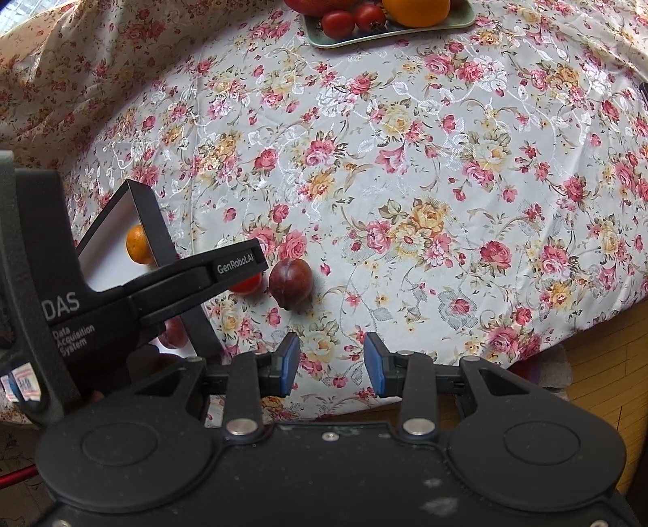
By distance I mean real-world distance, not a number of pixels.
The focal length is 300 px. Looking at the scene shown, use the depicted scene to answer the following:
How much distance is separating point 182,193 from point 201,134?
0.219 feet

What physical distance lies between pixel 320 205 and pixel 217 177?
11.4 centimetres

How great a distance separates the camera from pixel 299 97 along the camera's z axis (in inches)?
10.08

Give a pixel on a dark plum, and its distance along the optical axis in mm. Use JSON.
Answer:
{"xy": [290, 284], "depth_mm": 225}

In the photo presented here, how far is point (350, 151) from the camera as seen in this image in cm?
24.3

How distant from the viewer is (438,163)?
0.23 meters

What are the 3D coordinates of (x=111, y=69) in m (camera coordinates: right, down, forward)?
(-0.305, -0.270, 0.263)

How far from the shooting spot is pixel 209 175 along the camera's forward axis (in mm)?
276

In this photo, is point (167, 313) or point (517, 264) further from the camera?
point (517, 264)

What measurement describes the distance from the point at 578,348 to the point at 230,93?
0.81m

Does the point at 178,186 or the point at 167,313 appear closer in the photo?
the point at 167,313

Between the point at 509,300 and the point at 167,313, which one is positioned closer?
the point at 167,313

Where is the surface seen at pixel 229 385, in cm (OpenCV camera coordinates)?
(-2.7, 3.1, 7.1)

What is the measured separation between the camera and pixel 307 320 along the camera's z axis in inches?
9.85

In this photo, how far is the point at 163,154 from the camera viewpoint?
29.5 centimetres

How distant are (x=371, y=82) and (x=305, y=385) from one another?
28.0cm

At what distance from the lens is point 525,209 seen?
207 mm

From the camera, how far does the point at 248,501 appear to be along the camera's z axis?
0.120 feet

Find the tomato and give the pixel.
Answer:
[247, 286]
